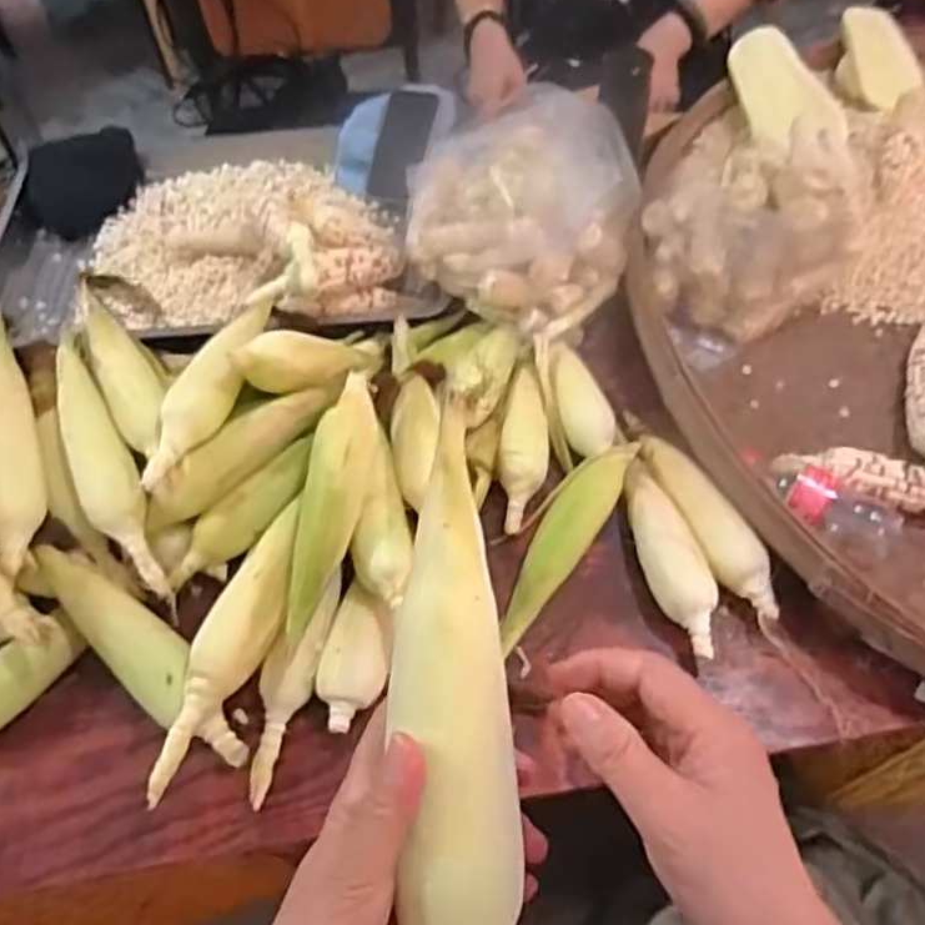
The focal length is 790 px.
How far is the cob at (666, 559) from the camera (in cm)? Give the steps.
Edges: (627, 473), (713, 648)
Real size ≈ 19.1 cm
Size in pixels = √((713 − 627)² + (648 − 473)²) = 195 px
Distance = focal length × real size ÷ size in pixels = 790 × 19.1 ÷ 195 = 77.4 cm
